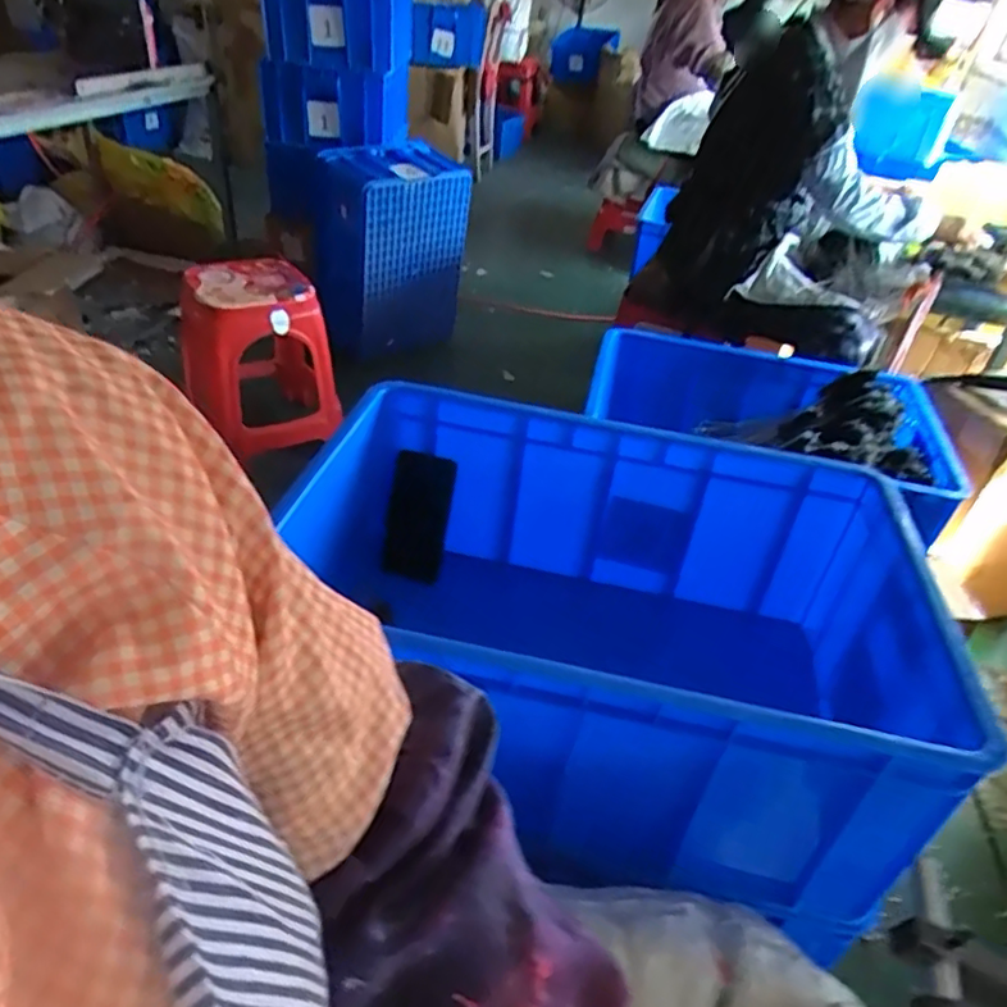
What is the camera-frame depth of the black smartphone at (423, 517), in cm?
97.1
